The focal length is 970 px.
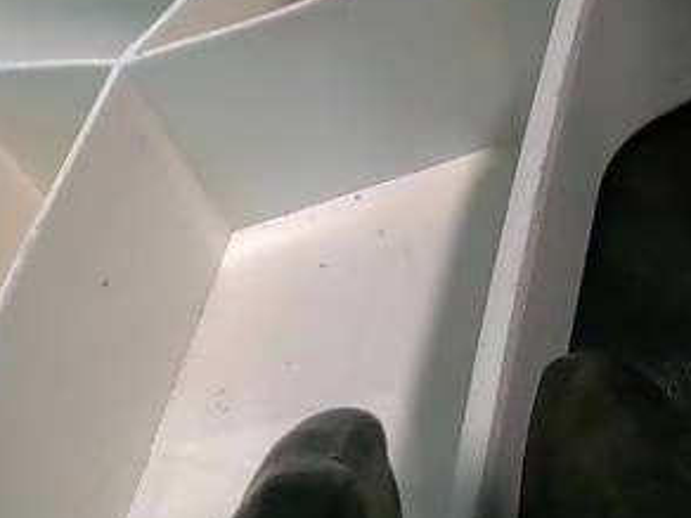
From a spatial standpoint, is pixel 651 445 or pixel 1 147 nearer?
pixel 651 445

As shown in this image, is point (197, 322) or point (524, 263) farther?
point (197, 322)

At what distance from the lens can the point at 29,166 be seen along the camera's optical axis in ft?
0.552

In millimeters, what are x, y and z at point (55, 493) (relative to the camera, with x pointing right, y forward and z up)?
(-39, 126, -31)

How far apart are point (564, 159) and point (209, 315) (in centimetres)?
6.8

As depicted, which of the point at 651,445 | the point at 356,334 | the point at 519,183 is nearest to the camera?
the point at 651,445

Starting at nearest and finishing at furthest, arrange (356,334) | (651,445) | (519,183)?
(651,445) < (519,183) < (356,334)

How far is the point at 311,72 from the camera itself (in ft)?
0.475

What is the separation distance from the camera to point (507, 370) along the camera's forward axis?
0.299 feet

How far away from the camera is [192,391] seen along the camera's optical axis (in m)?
0.148

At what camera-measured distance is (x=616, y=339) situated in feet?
0.399

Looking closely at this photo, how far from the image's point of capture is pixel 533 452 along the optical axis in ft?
0.278

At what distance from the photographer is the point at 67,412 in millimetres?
130

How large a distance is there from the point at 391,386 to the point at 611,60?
2.14 inches

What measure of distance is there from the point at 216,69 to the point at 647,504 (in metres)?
0.099

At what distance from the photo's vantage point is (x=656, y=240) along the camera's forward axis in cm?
12.9

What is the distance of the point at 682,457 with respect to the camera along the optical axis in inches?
2.86

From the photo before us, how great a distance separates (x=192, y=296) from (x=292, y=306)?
17 mm

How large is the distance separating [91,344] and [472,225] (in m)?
0.059

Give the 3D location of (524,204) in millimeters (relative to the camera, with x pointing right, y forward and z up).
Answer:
(20, 104, 6)

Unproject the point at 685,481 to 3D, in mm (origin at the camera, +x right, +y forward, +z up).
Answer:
(25, 69, -17)

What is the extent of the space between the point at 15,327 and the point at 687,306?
3.42 inches

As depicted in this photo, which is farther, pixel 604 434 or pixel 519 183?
pixel 519 183
